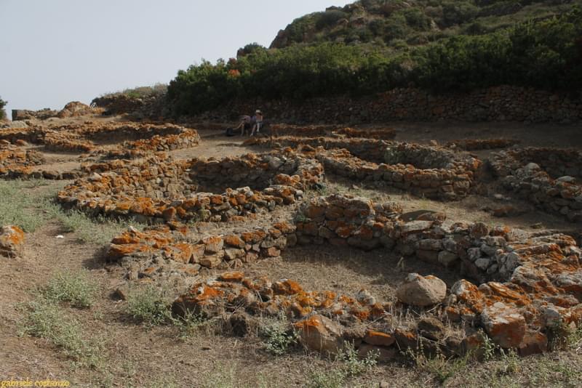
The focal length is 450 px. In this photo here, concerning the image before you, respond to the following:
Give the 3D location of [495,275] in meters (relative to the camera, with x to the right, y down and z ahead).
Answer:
(2.58, 1.02, 5.64)

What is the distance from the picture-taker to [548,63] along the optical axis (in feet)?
54.0

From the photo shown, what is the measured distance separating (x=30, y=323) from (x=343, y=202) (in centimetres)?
477

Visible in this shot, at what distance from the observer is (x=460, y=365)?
349cm

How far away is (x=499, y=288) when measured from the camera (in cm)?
446

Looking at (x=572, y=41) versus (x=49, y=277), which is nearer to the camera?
(x=49, y=277)

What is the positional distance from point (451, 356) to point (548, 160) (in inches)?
399

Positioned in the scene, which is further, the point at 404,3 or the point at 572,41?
the point at 404,3

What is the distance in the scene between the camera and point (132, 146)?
14.6 m

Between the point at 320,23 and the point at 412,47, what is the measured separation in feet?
53.0

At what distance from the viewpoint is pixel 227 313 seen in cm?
442

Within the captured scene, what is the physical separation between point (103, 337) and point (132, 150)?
10.7 metres

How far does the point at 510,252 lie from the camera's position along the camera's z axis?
18.1 ft

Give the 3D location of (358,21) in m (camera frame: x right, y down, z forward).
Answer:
(5.93, -15.22, 39.38)

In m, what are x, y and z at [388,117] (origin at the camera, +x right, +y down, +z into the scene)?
(4.33, -3.42, 19.94)

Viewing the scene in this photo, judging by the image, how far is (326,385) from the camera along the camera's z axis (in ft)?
11.0

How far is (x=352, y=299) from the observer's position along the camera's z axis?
14.9 feet

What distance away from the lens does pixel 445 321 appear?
13.2 feet

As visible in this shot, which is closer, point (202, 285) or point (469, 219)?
point (202, 285)

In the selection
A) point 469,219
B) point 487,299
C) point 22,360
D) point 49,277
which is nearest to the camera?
point 22,360

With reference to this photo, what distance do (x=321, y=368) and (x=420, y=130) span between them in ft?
50.6

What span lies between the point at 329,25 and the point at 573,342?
42.6m

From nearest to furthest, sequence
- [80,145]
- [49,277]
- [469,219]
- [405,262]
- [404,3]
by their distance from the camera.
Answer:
[49,277]
[405,262]
[469,219]
[80,145]
[404,3]
